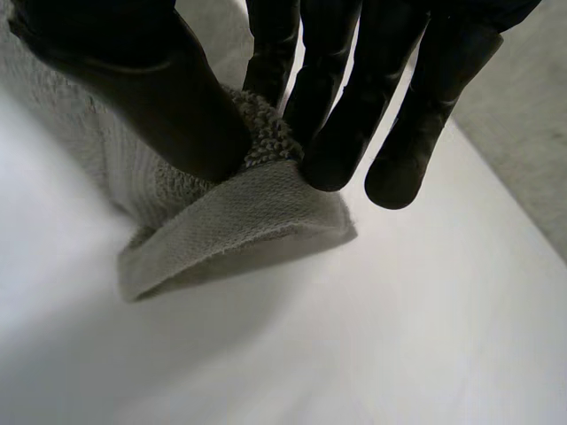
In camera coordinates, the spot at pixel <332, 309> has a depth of two hundred sixty-four millimetres.
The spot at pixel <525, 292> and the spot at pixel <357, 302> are three hundred seventeen millimetres apart.
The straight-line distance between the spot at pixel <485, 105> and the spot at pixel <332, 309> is five hundred thirty-one millimetres.
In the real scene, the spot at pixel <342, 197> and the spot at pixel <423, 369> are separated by one hundred sixty-five millimetres, point to point.
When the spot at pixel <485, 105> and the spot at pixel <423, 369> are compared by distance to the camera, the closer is the spot at pixel <423, 369>.
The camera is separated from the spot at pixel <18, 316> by one hundred sixty-five millimetres.
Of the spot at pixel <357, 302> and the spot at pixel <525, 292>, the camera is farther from the spot at pixel <525, 292>.
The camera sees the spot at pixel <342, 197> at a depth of three hundred thirty-one millimetres.
